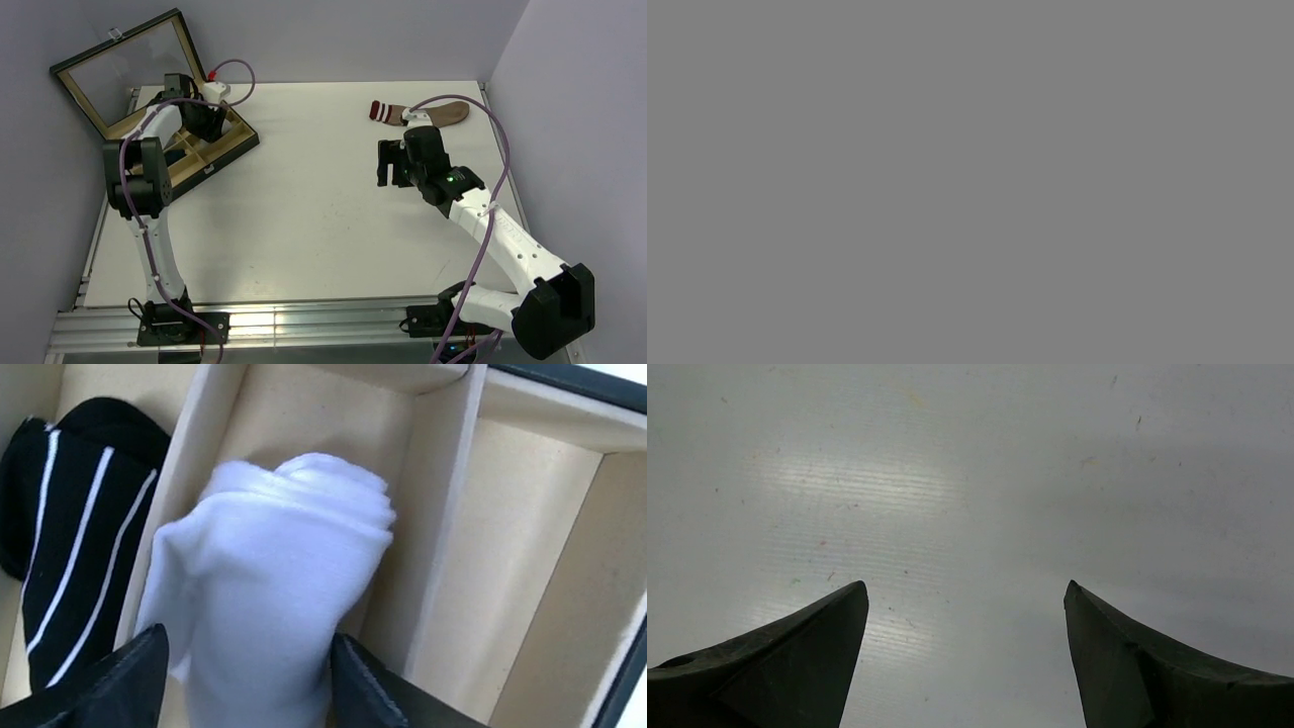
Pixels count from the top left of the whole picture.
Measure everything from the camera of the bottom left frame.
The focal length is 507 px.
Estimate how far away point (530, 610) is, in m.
0.168
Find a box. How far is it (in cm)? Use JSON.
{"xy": [445, 528], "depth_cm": 11.5}
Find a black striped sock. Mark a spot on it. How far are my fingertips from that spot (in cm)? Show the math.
Where the fingertips would meet: at (247, 643), depth ≈ 14.9 cm
Black striped sock: at (83, 554), depth ≈ 13.8 cm
Forward = object depth − fingertip depth = 13.8 − 14.9 = -1.1 cm
Right of the fingertips ≈ -4.5 cm
Down from the fingertips ≈ -2.5 cm
Straight-line distance = √(forward² + right² + down²) = √((-1.1)² + (-4.5)² + (-2.5)²) = 5.3 cm
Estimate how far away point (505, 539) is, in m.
0.163
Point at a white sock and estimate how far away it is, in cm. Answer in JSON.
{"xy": [270, 567], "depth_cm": 12.2}
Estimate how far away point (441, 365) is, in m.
0.114
